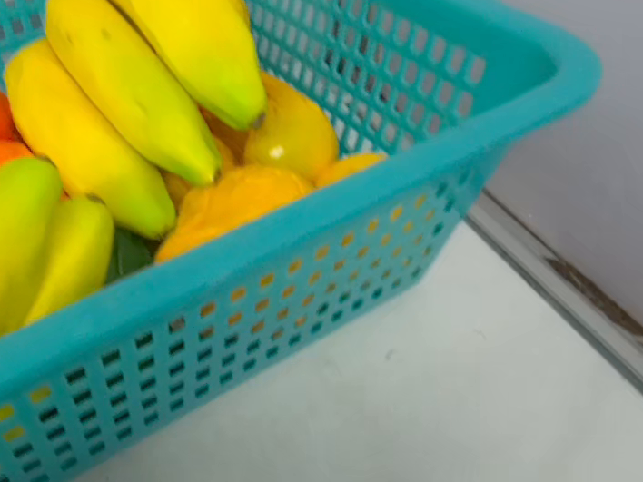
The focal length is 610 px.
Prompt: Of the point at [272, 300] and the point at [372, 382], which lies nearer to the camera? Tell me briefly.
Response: The point at [272, 300] is the nearer one.

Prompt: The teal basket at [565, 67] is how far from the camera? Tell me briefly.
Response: Somewhere near 22.1 cm.

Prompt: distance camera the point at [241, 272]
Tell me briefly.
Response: Approximately 14.9 cm.

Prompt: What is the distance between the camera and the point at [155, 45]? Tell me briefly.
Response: 23.9 cm.

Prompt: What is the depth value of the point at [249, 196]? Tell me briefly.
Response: The depth is 22.2 cm.

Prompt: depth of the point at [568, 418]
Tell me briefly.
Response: The point at [568, 418] sits about 25.3 cm away.

